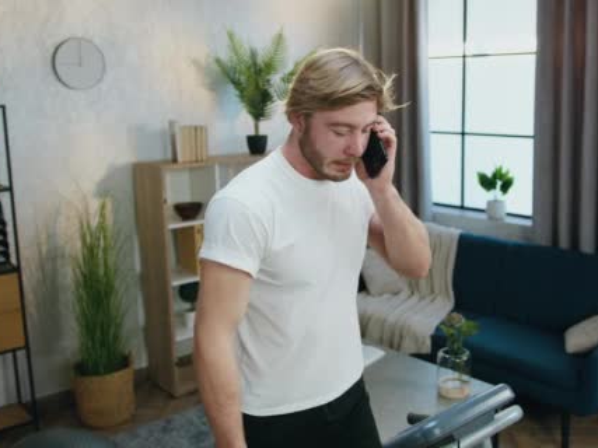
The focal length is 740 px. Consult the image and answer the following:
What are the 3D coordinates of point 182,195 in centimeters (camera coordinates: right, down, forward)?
(-68, -17, 434)

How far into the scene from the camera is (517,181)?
4469 millimetres

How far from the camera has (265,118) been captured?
436 cm

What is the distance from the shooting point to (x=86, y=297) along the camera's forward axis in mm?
3735

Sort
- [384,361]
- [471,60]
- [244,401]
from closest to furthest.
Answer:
[244,401] < [384,361] < [471,60]

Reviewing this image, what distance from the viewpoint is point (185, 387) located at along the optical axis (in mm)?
4091

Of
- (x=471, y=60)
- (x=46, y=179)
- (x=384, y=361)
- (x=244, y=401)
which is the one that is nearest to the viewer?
(x=244, y=401)

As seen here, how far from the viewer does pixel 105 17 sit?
393 centimetres

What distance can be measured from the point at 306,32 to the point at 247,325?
3.68m

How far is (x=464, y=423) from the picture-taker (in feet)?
4.77

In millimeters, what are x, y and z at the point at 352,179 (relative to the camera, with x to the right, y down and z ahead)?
(118, -98, 1630)

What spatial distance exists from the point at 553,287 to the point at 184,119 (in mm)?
2260

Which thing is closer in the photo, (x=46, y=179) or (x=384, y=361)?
(x=384, y=361)

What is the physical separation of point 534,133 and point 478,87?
0.69 m

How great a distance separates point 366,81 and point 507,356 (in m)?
2.46

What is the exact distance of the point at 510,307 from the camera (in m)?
3.96

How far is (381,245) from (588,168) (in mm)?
2493

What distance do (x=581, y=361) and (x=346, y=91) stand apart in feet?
8.06

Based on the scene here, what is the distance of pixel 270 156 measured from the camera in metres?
1.50

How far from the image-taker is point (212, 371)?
1324 millimetres

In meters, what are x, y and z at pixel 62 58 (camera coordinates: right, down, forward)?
(-1.20, -0.84, 3.80)

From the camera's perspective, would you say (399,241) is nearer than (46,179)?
Yes

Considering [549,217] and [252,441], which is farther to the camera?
[549,217]
